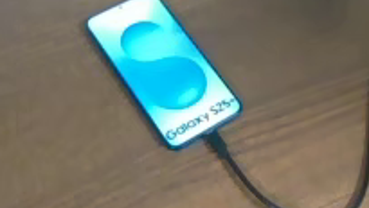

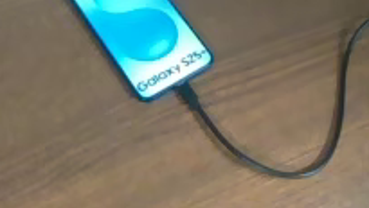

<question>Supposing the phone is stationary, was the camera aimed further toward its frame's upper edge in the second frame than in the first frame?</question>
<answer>no</answer>
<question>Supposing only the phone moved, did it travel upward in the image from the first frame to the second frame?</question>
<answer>yes</answer>
